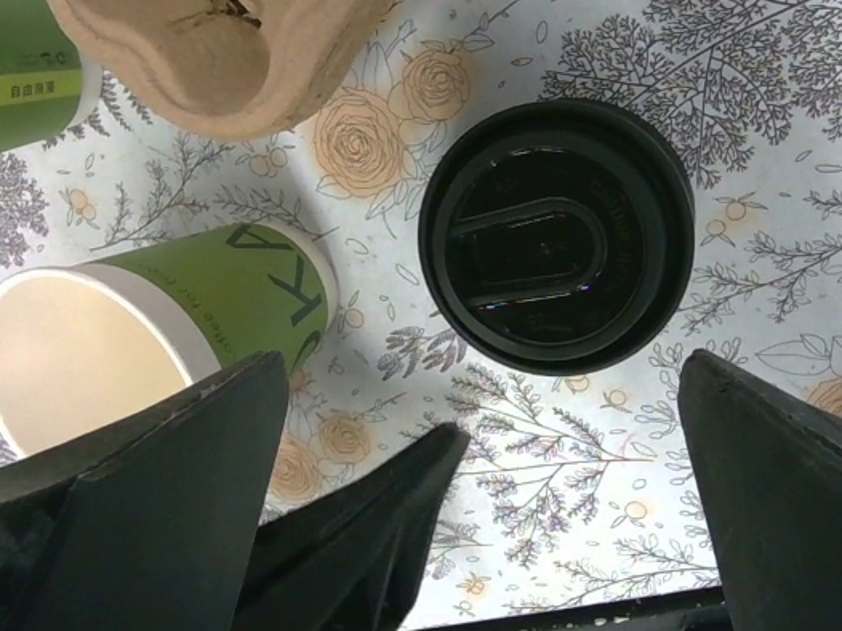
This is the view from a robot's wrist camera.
Starting above the black lid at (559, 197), does the gripper need to move left in the image to reach the cup?
Answer:
Yes
With image x growing to the right, if the target is the cup and the gripper is at the black lid, is the error (target x minus gripper x) positive or negative?
Answer:
Negative
